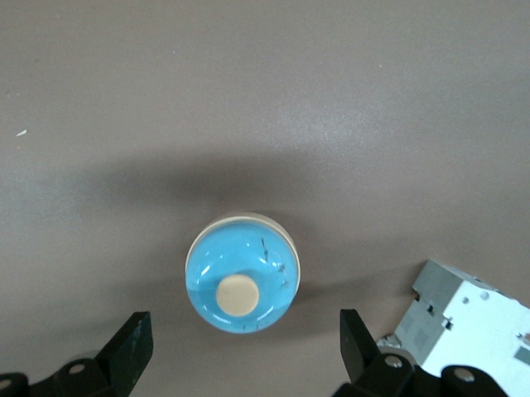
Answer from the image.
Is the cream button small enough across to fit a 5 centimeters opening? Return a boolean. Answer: True
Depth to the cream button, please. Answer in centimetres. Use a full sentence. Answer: As far as I can tell, the cream button is 14.7 centimeters from the camera.
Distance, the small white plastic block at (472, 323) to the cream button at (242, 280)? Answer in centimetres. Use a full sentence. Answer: Going straight from the small white plastic block to the cream button covers 11.5 centimeters.
